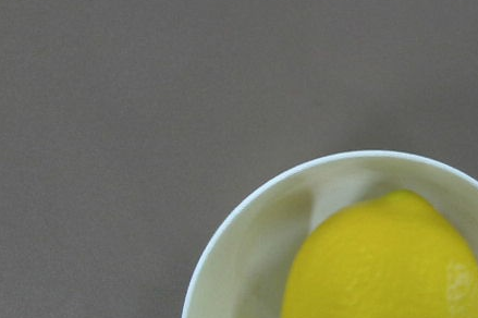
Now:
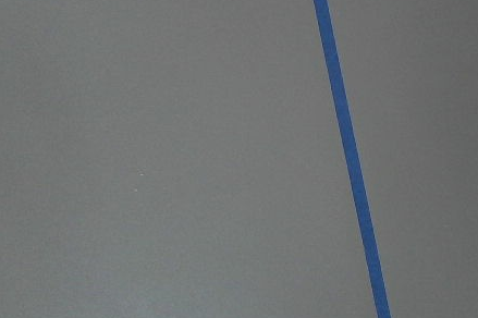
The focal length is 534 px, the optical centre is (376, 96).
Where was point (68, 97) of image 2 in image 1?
out of view
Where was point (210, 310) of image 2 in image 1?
out of view
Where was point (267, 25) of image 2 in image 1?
out of view
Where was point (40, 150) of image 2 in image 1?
out of view
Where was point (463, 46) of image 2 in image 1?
[65, 169]
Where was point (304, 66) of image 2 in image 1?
out of view
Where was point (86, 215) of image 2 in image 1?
out of view
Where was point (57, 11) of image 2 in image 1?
out of view
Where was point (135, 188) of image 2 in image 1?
out of view
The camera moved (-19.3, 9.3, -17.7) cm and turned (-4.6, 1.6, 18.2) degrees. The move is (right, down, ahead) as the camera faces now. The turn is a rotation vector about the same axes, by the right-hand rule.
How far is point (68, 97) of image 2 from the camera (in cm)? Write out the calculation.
In image 1: out of view, so can't triangulate
Depth ≈ 39.6 cm
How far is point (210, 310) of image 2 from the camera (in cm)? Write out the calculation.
In image 1: out of view, so can't triangulate
Depth ≈ 40.5 cm
